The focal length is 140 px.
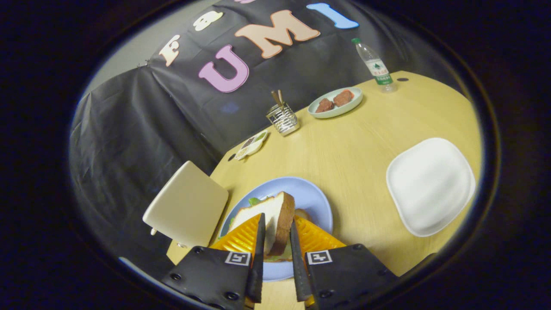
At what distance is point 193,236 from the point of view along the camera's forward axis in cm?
22.8

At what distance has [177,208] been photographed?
226 mm

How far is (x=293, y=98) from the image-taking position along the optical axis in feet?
2.350

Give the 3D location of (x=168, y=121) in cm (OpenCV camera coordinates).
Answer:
(-74.1, -29.9, 69.5)

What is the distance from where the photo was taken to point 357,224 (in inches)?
5.39

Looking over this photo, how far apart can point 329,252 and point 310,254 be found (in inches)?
0.45

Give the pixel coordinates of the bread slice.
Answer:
(269, 215)

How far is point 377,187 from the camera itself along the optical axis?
0.156m

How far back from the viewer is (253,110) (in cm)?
80.2

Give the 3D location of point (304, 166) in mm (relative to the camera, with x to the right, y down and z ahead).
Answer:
(55, 15, 297)

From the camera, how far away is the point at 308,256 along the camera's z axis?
0.204 feet

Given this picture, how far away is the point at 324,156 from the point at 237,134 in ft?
2.503

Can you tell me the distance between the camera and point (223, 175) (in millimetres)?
561

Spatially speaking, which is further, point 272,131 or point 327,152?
point 272,131

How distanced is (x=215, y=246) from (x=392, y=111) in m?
0.416

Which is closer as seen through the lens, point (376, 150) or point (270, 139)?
point (376, 150)

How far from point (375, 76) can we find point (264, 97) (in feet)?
2.008

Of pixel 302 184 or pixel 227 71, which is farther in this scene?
pixel 227 71
